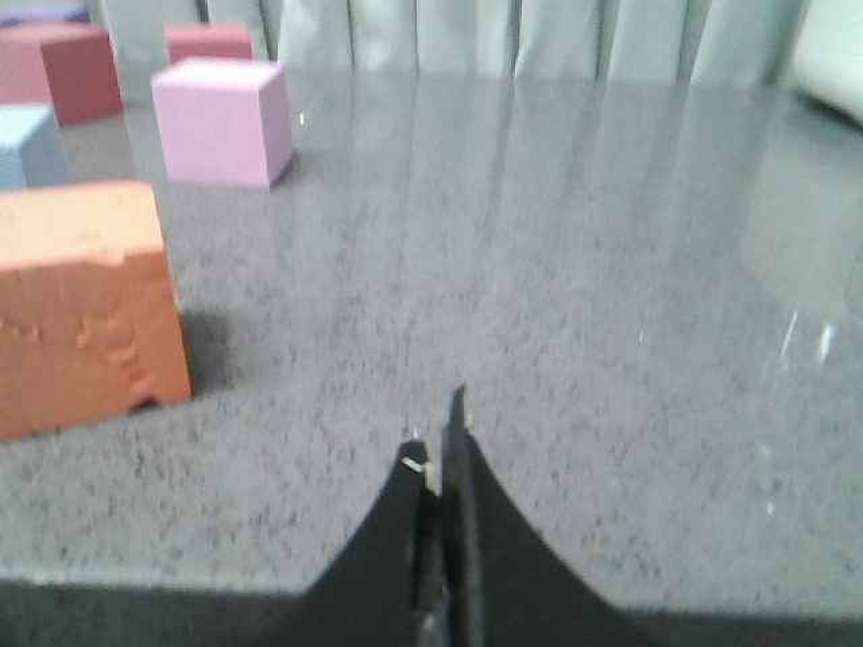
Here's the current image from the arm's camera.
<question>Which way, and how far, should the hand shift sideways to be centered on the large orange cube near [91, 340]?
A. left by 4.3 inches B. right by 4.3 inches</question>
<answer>A. left by 4.3 inches</answer>
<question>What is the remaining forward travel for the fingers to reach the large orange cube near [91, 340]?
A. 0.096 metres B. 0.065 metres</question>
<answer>A. 0.096 metres</answer>
